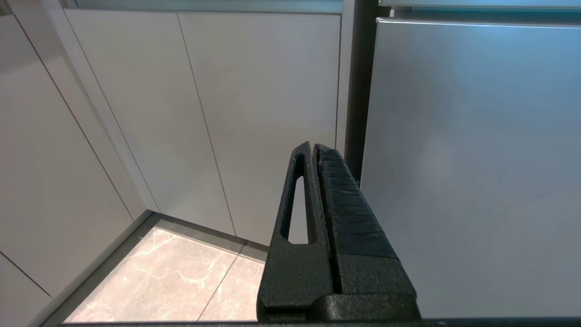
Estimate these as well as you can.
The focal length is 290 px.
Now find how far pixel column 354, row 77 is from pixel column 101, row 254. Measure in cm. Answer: Best guess: 97.6 cm.
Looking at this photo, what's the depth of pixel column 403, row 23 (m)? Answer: I'd estimate 0.370 m.
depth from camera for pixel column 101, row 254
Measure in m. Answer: Somewhere near 0.964 m.
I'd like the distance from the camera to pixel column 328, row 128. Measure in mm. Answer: It's 598 mm away.
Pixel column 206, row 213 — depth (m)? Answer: The depth is 0.968 m.
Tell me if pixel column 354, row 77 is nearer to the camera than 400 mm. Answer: no
